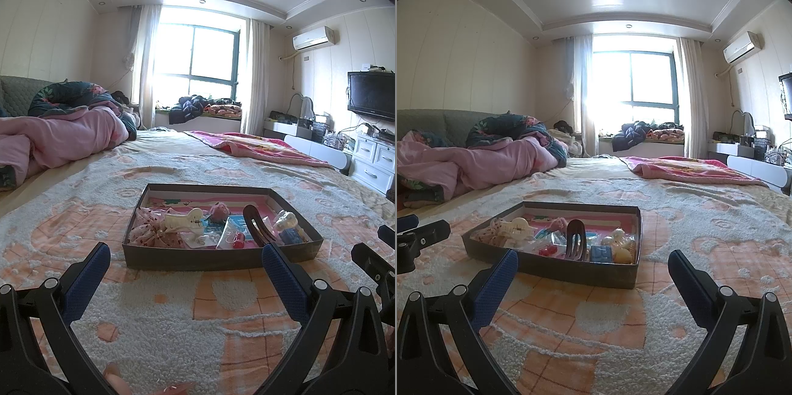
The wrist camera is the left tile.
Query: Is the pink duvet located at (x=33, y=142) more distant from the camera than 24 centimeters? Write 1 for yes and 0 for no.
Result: 1
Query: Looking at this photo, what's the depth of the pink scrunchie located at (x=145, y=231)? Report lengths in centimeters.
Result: About 26.4 centimeters.
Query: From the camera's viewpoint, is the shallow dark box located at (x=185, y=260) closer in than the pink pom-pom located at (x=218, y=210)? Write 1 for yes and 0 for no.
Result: 1
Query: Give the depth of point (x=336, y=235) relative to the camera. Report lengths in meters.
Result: About 0.324 meters.
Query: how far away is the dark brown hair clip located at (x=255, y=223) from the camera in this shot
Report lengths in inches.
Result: About 11.9 inches.
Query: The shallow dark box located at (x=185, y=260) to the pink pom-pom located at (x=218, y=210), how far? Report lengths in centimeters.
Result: About 13.6 centimeters.
